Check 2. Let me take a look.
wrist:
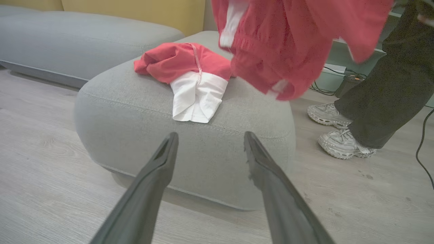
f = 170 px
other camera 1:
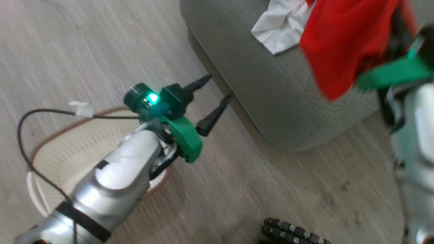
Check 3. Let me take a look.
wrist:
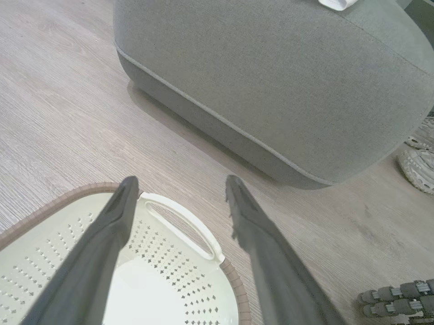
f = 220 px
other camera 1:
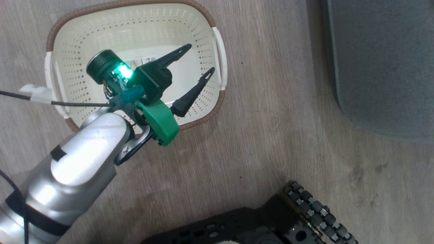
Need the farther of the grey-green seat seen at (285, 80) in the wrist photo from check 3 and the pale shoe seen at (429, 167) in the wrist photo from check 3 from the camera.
The pale shoe, by depth.
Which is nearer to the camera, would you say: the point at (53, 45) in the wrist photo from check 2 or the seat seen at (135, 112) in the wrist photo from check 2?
The seat seen at (135, 112) in the wrist photo from check 2, it seems.
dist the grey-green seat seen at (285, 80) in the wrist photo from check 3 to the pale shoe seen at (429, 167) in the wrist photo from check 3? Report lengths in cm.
It's about 80.0 centimeters.
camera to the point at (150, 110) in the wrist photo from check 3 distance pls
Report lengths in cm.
55.5 centimeters or so.
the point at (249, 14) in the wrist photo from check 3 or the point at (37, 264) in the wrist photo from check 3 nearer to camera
It looks like the point at (37, 264) in the wrist photo from check 3 is nearer.
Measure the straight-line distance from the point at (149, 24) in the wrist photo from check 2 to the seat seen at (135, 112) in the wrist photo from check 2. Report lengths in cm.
I'd say 100.5 centimeters.
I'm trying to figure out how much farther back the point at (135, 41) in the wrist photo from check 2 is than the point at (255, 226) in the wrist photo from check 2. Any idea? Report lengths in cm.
By about 28.0 centimeters.
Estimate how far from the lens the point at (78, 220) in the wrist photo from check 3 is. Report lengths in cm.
Estimated at 24.3 centimeters.
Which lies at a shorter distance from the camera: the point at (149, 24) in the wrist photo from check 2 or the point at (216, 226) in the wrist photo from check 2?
It's the point at (216, 226) in the wrist photo from check 2.
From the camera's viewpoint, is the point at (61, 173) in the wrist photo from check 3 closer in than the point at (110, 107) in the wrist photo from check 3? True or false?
true
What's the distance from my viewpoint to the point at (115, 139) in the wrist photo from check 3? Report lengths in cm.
About 46.3 centimeters.
